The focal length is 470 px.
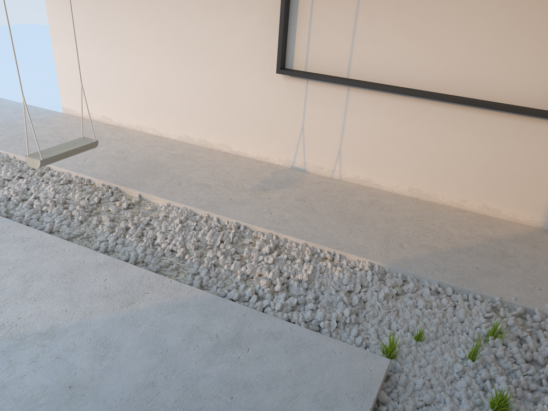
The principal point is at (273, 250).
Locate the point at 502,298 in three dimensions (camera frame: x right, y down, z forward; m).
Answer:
(1.23, 0.26, 2.54)

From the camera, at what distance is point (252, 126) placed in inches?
157

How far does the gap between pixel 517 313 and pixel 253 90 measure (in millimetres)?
2565

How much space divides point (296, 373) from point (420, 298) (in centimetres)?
97

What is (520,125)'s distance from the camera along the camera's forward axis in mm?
3089

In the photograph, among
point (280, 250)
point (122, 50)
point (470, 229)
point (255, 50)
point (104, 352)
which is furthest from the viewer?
point (122, 50)

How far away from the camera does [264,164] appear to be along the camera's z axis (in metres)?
4.01

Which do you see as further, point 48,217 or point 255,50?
point 255,50

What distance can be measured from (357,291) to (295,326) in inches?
22.8

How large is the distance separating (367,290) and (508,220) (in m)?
1.46

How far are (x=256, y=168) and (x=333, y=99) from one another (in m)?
0.83

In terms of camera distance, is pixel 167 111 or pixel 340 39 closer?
pixel 340 39

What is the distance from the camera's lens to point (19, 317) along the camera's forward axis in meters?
2.06

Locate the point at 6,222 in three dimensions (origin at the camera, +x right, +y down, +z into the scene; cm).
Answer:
(-156, -16, 276)

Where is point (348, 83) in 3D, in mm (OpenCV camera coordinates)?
(527, -1187, 3360)

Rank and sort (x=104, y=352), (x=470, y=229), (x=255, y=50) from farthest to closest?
(x=255, y=50), (x=470, y=229), (x=104, y=352)

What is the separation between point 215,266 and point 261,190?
103 centimetres

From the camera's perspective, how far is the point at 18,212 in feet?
9.94

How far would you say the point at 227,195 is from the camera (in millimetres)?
3435

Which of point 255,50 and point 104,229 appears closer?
point 104,229

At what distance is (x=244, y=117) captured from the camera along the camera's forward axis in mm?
3968

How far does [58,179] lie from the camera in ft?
11.7

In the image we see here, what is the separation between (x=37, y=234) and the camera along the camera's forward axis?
105 inches
